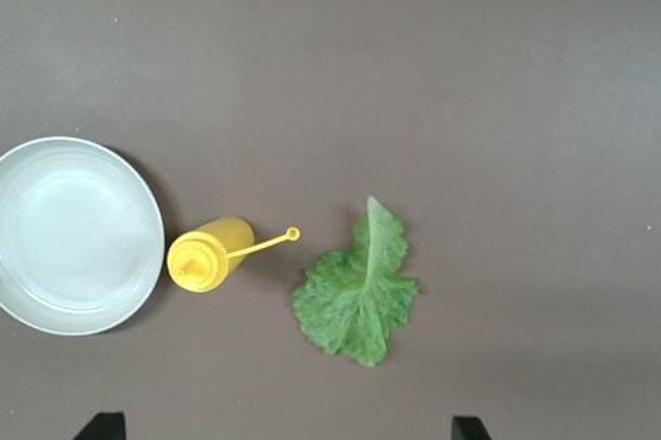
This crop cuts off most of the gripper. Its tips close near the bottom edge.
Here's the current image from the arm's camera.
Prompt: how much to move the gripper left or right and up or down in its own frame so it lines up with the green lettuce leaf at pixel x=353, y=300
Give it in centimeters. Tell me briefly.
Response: Move the gripper 3.7 centimeters right and 5.5 centimeters down.

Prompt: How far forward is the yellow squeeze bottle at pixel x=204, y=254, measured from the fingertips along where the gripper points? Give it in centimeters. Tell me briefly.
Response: Roughly 25.4 centimeters.

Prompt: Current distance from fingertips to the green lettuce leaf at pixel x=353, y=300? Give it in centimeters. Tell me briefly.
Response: 38.2 centimeters, roughly.

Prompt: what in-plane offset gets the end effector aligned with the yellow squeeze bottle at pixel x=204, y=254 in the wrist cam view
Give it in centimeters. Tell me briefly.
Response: The offset is 8.1 centimeters left and 1.0 centimeters up.

